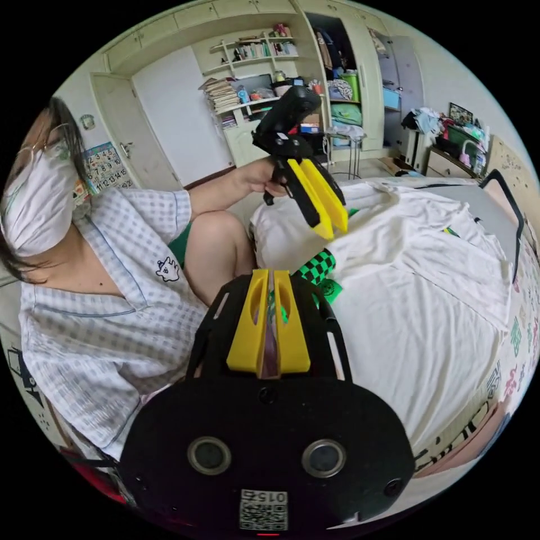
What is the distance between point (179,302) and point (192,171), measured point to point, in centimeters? approx 268.8 centimeters
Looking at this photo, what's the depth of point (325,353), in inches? Roughly 2.4 inches from the viewpoint.
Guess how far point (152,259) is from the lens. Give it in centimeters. Around 26.2 centimeters.
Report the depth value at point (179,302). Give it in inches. Maybe 11.6 inches.
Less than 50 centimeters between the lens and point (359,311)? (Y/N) Y.
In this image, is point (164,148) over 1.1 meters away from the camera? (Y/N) Y.
